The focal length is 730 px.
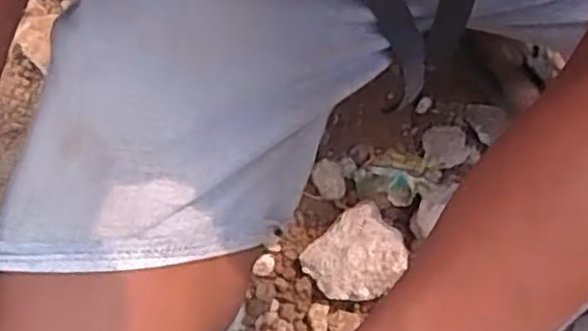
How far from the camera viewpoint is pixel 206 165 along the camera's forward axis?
0.410 meters

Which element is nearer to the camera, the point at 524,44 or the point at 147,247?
the point at 147,247

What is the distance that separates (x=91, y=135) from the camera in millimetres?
399

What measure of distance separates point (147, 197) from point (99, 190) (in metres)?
0.026

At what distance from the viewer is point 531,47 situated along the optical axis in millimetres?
745

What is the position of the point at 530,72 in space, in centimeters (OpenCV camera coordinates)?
(23.8, -9.4, 74.1)

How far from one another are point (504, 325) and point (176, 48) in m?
0.241

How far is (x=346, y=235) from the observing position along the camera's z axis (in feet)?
2.256

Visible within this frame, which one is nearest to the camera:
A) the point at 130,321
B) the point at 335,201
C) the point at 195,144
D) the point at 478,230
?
the point at 478,230

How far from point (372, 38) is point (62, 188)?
233 millimetres

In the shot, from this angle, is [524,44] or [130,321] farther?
[524,44]

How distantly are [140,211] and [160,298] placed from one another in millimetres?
48

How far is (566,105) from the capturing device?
280 mm

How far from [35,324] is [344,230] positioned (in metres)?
0.369

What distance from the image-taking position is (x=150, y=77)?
41.3cm

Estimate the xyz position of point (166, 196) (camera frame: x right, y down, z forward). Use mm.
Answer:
(-70, 17, 396)

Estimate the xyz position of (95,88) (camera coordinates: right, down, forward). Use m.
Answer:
(-0.111, -0.043, 0.406)

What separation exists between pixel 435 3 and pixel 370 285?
0.946ft

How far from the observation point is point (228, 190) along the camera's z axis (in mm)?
420

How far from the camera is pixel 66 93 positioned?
16.32 inches

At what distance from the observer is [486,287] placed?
29.4 cm

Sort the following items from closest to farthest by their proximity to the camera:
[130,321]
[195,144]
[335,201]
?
[130,321]
[195,144]
[335,201]
